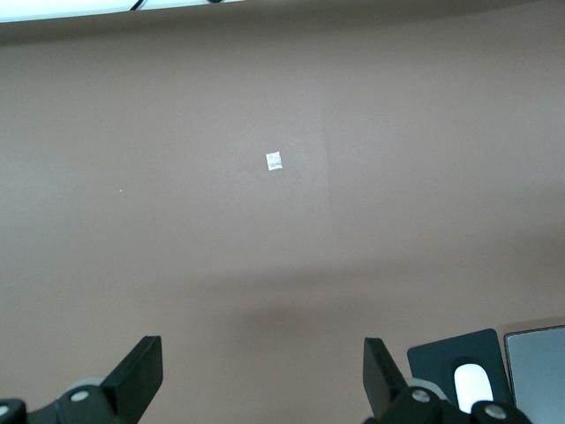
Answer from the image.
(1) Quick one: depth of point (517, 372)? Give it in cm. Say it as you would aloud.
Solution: sixty centimetres
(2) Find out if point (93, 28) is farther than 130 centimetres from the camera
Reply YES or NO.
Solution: NO
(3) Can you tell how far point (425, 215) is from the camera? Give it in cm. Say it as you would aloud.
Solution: sixty centimetres
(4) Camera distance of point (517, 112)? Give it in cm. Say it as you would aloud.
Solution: fifty-nine centimetres
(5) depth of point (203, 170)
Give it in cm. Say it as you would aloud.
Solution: sixty-one centimetres
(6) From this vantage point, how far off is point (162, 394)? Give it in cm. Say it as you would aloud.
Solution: sixty-three centimetres
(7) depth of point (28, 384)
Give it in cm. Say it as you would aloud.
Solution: sixty-three centimetres
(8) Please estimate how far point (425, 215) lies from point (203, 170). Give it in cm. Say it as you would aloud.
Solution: forty centimetres
